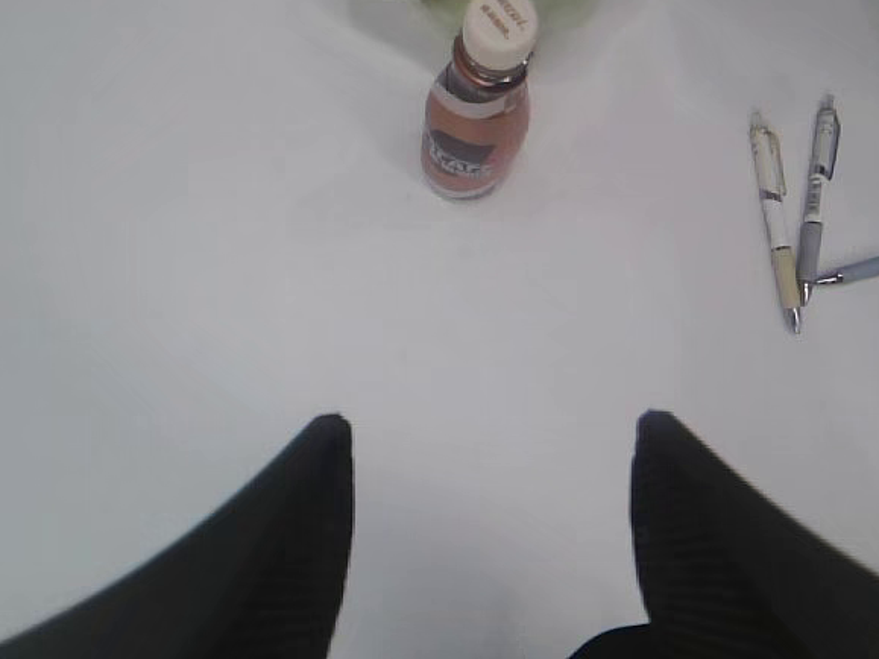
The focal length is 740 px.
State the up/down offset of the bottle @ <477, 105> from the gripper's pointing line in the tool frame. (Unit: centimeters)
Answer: 1.8 centimeters up
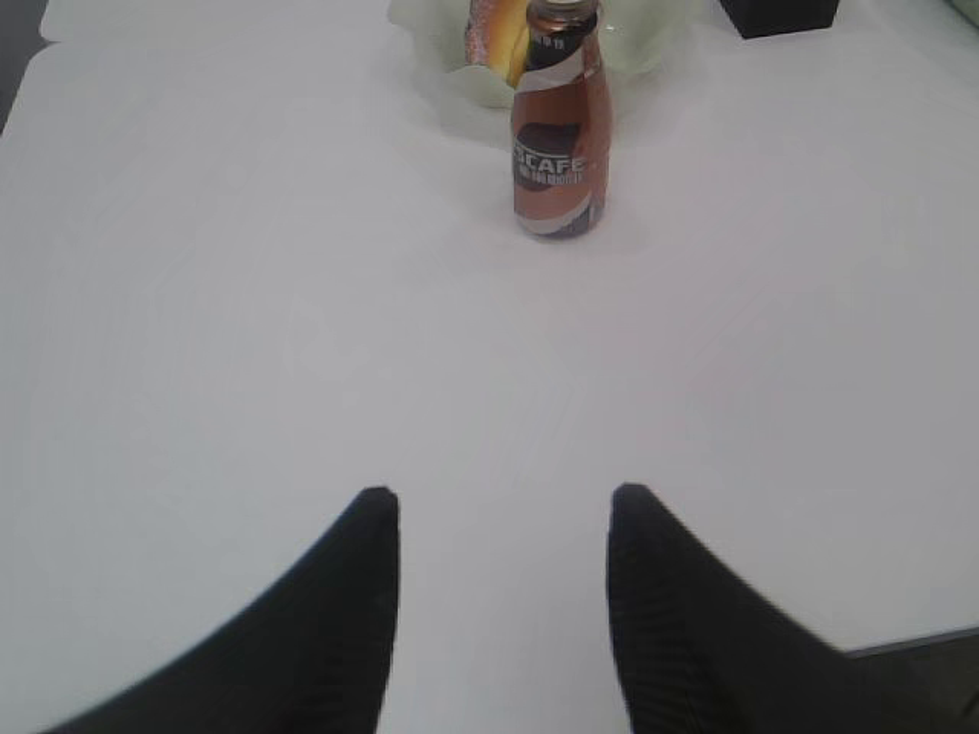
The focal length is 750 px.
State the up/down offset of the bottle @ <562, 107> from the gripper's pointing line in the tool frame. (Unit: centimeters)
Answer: 4.6 centimeters up
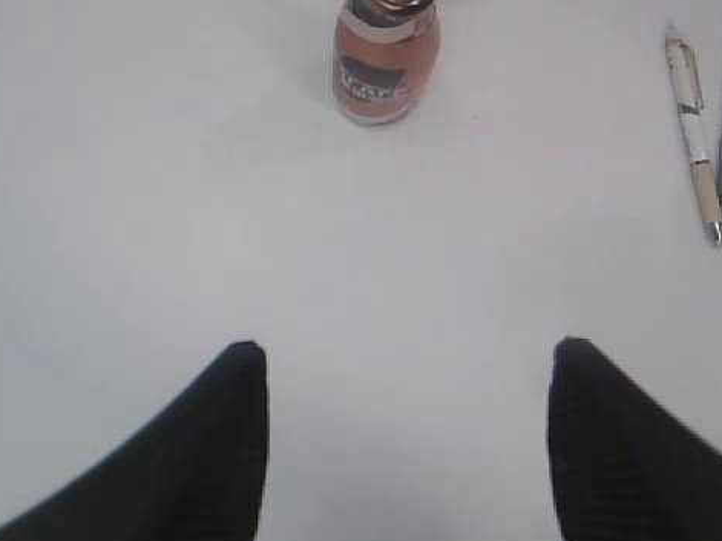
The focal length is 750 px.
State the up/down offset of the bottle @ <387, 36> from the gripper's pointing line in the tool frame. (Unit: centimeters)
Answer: 1.4 centimeters up
